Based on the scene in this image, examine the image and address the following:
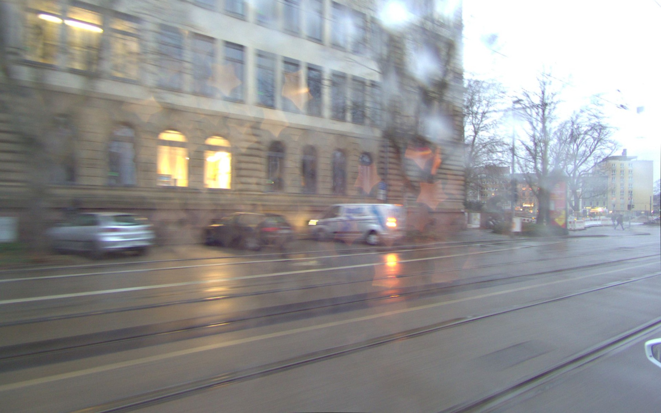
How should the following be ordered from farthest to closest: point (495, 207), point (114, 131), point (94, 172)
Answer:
point (495, 207) → point (114, 131) → point (94, 172)

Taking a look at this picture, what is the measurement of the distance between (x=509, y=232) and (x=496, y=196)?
17366mm

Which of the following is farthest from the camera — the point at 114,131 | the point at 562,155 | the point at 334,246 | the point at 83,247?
the point at 562,155

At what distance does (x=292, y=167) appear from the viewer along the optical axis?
20.5 m

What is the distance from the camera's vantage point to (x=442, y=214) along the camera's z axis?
2686 centimetres

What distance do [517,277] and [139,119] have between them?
16.9 m

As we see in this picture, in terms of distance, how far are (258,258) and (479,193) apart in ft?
92.1

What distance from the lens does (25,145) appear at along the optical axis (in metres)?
9.60

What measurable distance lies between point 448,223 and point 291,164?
14.1m

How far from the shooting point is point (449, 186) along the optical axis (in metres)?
27.6

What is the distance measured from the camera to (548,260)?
10.2 m

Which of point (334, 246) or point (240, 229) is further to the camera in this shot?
point (334, 246)

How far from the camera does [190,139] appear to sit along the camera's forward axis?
17384mm

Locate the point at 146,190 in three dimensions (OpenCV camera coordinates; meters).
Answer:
(-9.00, -0.84, 16.38)

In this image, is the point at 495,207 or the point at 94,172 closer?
the point at 94,172

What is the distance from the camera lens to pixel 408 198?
2519 cm

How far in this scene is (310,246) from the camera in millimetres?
13881

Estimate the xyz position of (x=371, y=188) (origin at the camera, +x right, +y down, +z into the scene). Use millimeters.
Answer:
(2720, -1378, 23921)

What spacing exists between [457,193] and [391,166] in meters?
10.8

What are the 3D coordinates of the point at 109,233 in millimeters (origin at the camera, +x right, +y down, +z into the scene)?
(-6912, 719, 10464)

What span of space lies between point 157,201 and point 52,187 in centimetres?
401

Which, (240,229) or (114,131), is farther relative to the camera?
(114,131)

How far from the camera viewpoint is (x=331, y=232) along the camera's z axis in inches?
672
